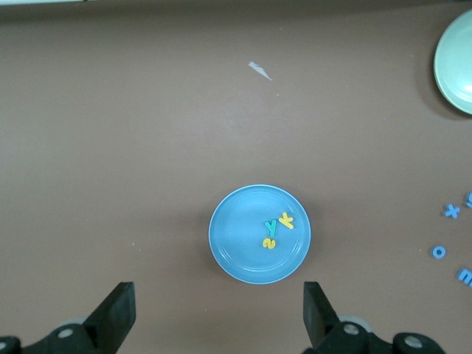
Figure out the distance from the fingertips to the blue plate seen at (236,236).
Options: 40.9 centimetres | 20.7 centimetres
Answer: 40.9 centimetres
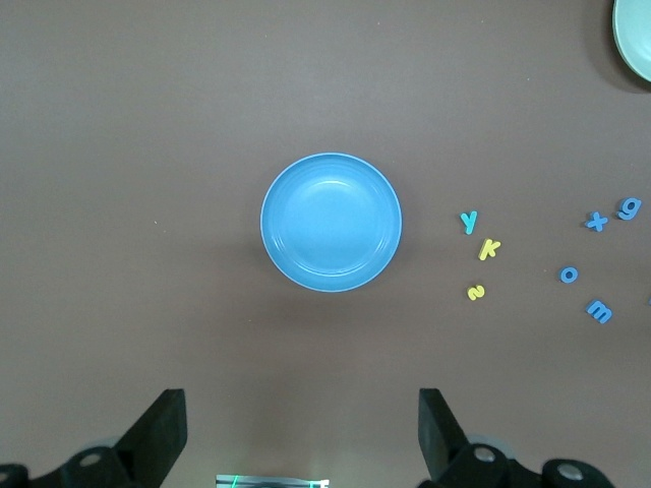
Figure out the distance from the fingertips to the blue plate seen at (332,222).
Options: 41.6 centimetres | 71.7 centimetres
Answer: 41.6 centimetres
